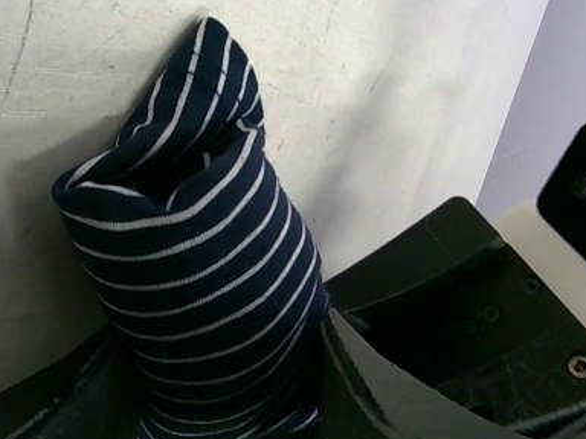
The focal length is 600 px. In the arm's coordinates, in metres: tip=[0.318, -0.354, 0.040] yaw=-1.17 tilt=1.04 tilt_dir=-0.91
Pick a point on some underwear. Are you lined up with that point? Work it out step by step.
Underwear: pixel (199, 281)
Spot straight below the gripper: (158, 285)
Offset right in the picture ≈ -0.021 m (as if seen from straight overhead; perspective puts the point's pixel right of the landing spot)
Offset up in the picture ≈ 0.032 m
Picture right, in the arm's axes = (cos(yaw), sin(yaw)) = (cos(-1.17), sin(-1.17)) = (0.390, -0.921)
Picture up, in the arm's axes = (-sin(yaw), cos(yaw)) = (0.921, 0.390)
Move = offset right × picture right + offset up × picture up = -0.021 × (0.390, -0.921) + 0.032 × (0.921, 0.390) = (0.021, 0.032) m
New position = tip + move = (0.318, -0.354) + (0.021, 0.032) = (0.339, -0.322) m
Length of the move = √(0.021² + 0.032²) = 0.038 m
Lined up (within 0.02 m)? 0.038 ≥ 0.02, so no
